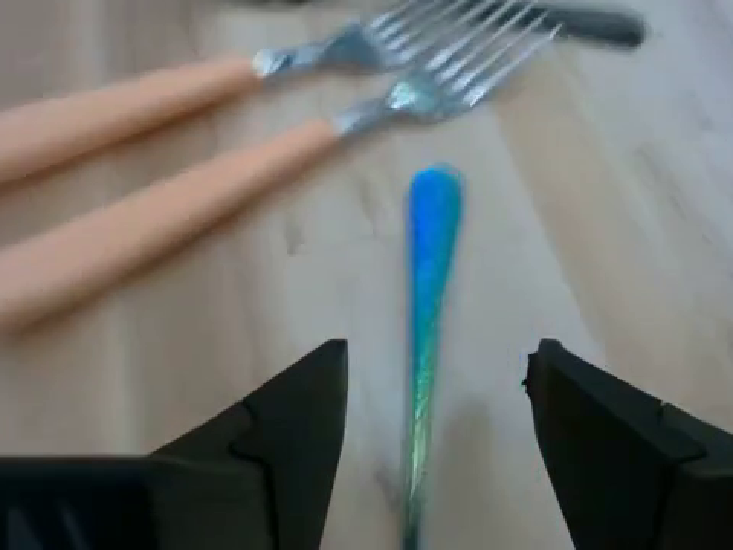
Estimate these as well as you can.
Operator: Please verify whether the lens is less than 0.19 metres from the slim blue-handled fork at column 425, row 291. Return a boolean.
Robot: true
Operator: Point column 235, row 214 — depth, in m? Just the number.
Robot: 0.16
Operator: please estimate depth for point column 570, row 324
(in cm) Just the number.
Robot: 15
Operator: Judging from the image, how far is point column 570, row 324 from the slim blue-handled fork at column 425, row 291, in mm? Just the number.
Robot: 47
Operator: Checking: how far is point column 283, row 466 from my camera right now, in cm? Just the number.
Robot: 7
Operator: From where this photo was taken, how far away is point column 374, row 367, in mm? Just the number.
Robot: 142
